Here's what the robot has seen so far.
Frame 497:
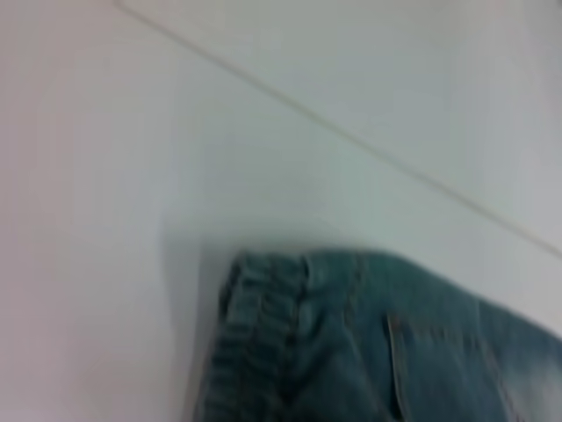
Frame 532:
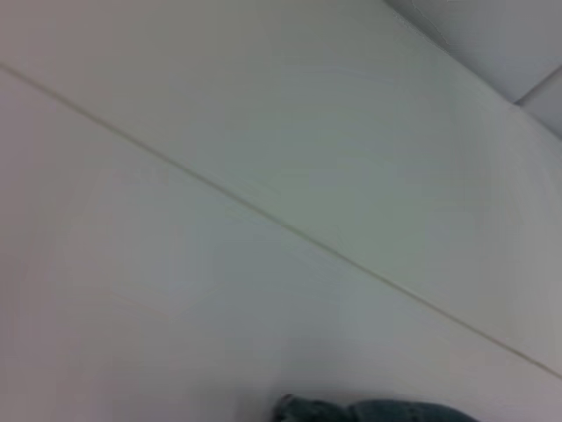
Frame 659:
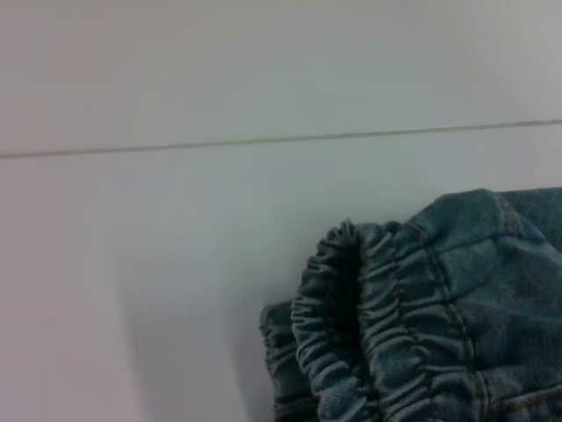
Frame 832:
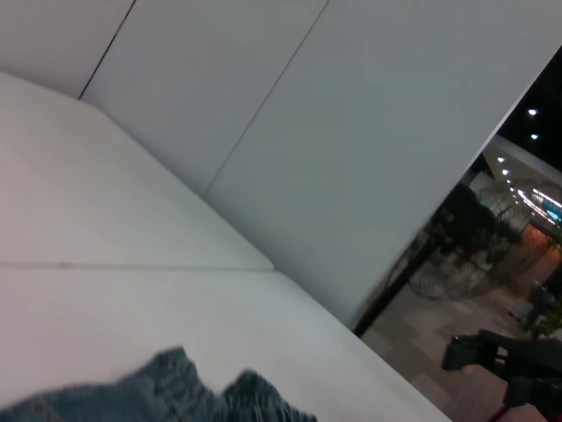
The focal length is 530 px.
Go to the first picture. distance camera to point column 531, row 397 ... 38.7 centimetres
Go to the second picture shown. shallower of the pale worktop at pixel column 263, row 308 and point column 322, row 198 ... The pale worktop at pixel column 263, row 308
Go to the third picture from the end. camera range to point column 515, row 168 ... 68.5 centimetres
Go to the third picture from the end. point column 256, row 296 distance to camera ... 29.6 centimetres
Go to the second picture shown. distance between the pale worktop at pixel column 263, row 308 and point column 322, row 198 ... 11.9 centimetres
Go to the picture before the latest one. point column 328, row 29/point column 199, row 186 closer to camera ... Point column 199, row 186
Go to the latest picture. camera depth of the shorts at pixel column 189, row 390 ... 43.6 centimetres
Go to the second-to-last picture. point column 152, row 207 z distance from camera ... 29.8 centimetres
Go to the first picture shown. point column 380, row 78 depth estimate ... 46.2 centimetres
